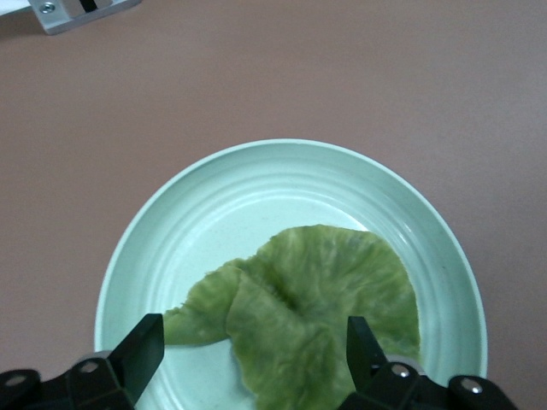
Question: My fingers need to get to the dark green lettuce at pixel (316, 317). Left or right, up or down, forward or back, by how much each?
Answer: 0.032 m to the right / 0.003 m up / 0.012 m forward

Question: Break down the path from the hand to the mint green plate at pixel (171, 222) into its three gripper-frame parts.
Answer: 0.050 m to the left / 0.052 m up / 0.031 m forward

